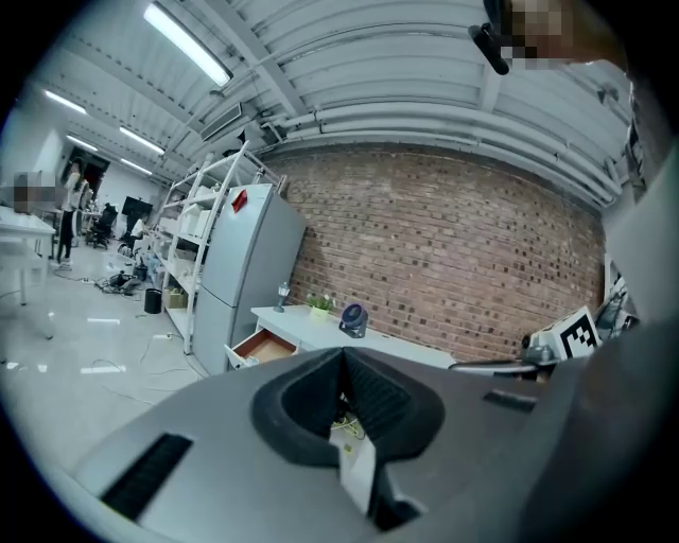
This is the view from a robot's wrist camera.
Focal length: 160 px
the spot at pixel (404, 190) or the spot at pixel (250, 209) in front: The spot at pixel (250, 209).
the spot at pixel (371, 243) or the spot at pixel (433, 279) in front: The spot at pixel (433, 279).
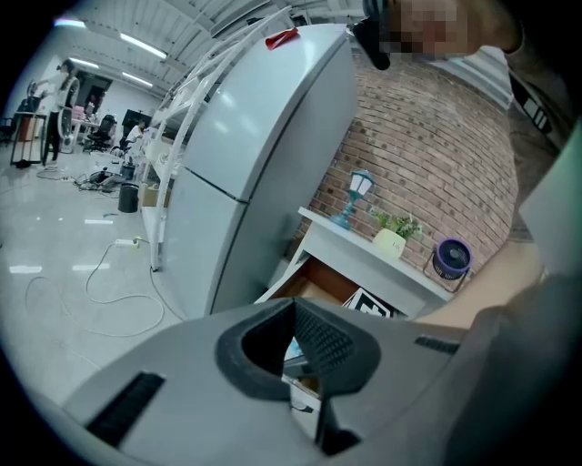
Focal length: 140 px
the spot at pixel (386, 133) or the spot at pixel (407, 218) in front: The spot at pixel (407, 218).
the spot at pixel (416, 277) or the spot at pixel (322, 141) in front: The spot at pixel (416, 277).
